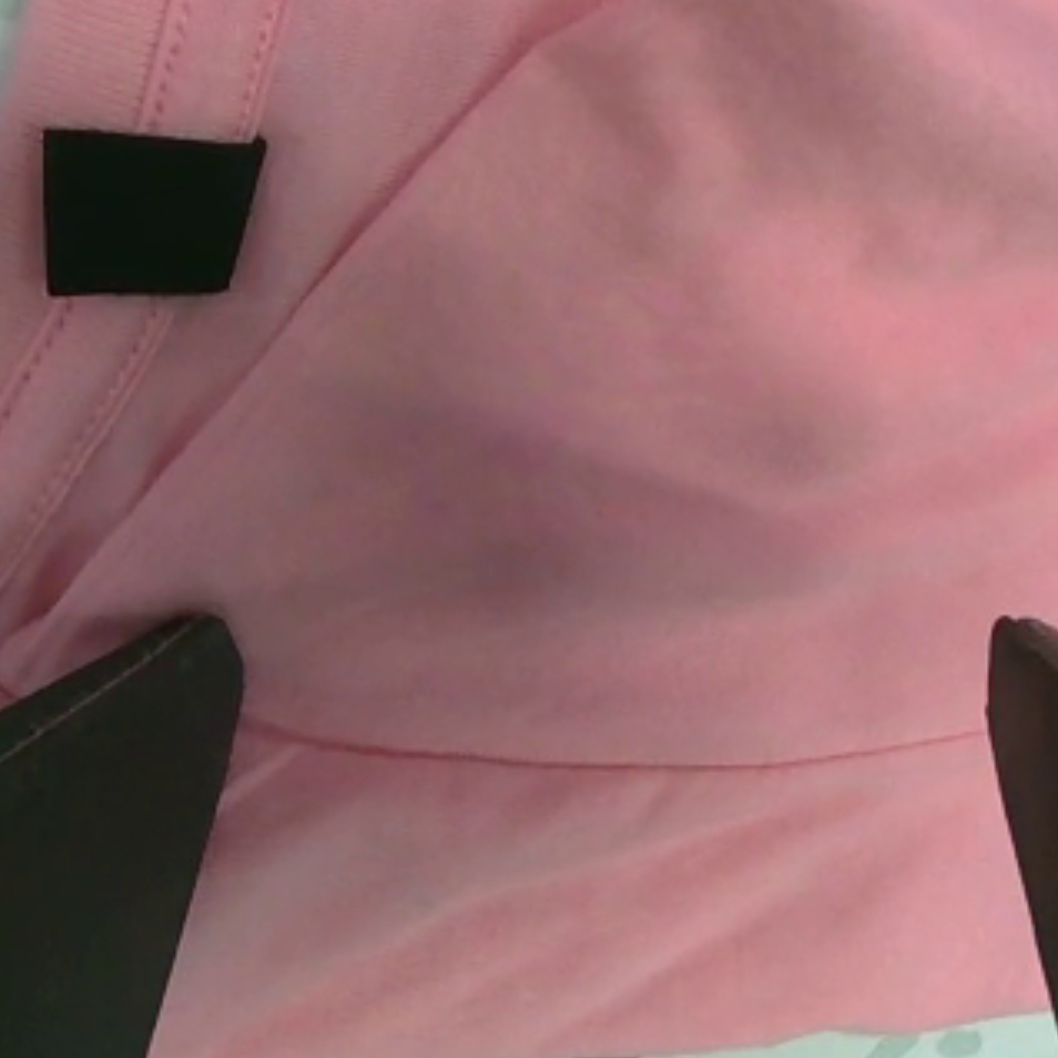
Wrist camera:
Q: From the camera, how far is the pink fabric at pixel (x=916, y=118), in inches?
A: 6.5 in
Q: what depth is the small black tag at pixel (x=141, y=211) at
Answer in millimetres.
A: 126 mm
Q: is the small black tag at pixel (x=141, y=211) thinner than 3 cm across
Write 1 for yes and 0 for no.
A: 1
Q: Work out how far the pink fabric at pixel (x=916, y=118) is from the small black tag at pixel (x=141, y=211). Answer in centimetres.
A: 9.3 cm
